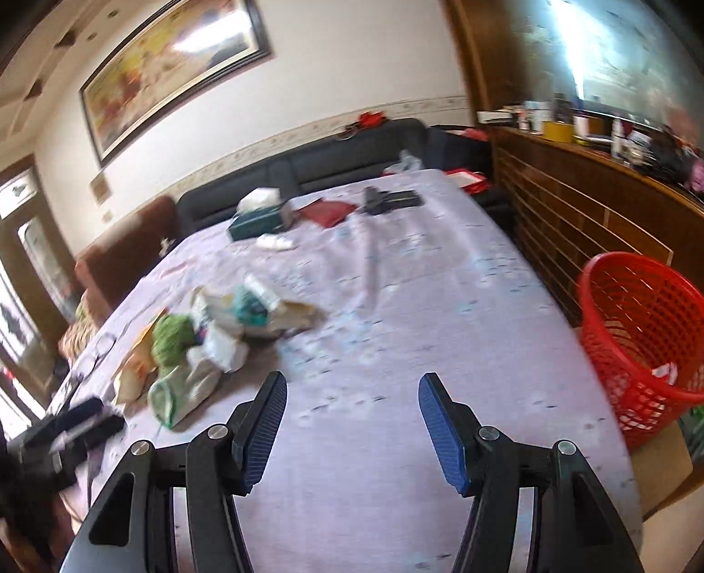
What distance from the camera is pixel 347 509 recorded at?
143mm

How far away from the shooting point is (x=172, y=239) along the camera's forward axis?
5.896ft

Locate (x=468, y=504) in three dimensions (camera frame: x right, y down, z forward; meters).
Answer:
(0.074, 0.135, 0.124)

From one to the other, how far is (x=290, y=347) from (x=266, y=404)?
0.207m

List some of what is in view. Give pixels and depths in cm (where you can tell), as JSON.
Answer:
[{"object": "red mesh basket", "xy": [649, 326]}, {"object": "lilac flowered cloth", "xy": [402, 308], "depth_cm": 29.7}, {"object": "green tissue box", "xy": [259, 219], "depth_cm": 58.3}, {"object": "wooden sideboard", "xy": [607, 208]}, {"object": "red pouch", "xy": [327, 213], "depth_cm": 57.9}]

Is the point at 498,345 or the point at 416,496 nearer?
the point at 416,496

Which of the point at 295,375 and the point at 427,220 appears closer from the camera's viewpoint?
the point at 295,375

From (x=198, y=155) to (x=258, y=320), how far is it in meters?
2.063

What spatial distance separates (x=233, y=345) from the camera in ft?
0.762

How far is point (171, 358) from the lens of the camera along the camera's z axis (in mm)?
241

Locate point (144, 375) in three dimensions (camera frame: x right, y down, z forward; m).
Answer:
(-0.285, 0.117, 0.292)

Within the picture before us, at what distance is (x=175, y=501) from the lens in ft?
0.503

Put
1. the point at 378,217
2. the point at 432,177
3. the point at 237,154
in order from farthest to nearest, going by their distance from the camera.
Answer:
the point at 237,154 > the point at 432,177 > the point at 378,217

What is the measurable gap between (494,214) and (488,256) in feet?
2.819

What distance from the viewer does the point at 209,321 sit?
246mm

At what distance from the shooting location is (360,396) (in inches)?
8.68

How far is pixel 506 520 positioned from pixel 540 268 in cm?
103.2

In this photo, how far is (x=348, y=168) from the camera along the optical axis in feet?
4.987
